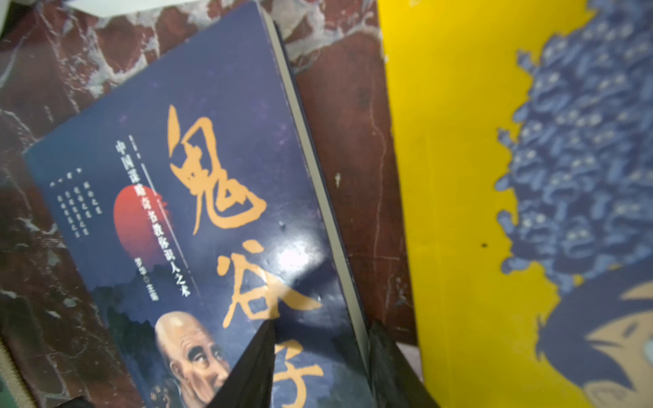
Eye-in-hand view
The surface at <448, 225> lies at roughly 2.7 inches from the camera.
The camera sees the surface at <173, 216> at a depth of 3.7 inches.
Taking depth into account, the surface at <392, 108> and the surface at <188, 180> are 3.0 inches apart.
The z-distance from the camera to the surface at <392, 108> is 2.6 inches.
